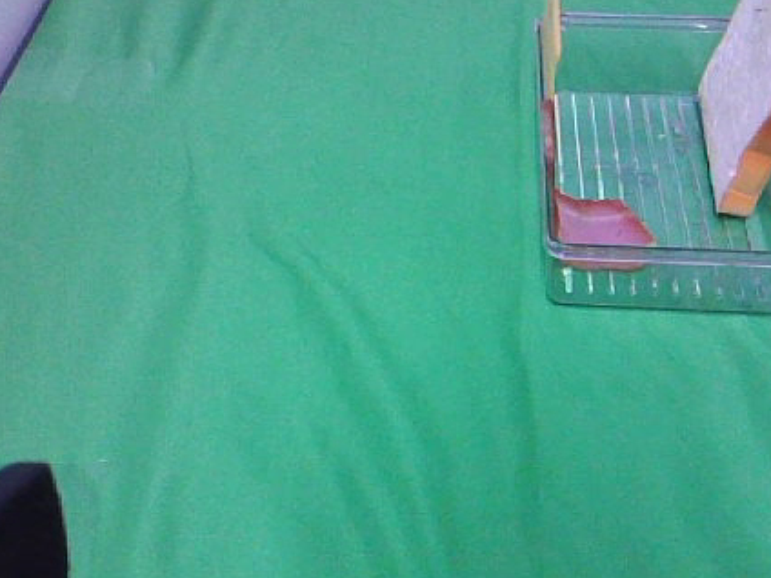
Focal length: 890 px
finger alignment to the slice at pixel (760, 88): 0.177m to the right, 0.002m up
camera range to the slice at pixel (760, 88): 0.460m
